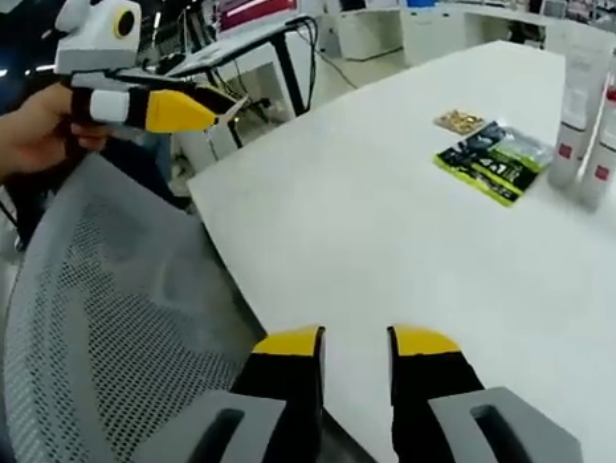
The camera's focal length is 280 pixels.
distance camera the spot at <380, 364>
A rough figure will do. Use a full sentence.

Along the camera's viewing axis, the spot at <380, 364> is 18 centimetres out.

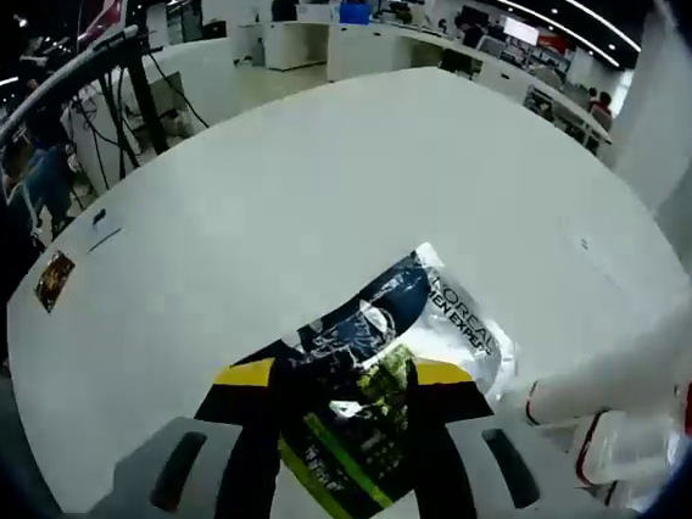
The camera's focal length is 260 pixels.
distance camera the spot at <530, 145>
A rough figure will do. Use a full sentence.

Along the camera's viewing axis, the spot at <530, 145> is 36 centimetres out.

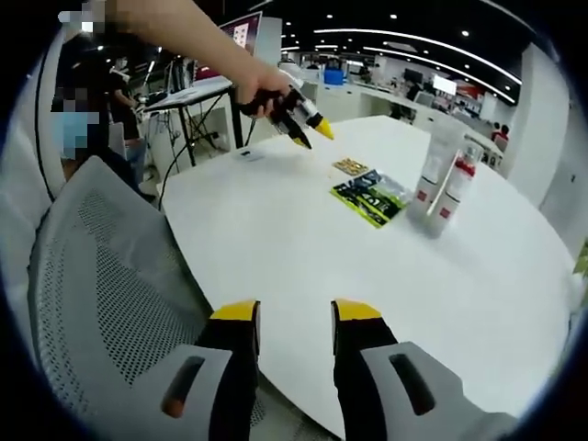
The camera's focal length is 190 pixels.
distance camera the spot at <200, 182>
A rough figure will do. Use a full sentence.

Along the camera's viewing axis, the spot at <200, 182> is 38 centimetres out.

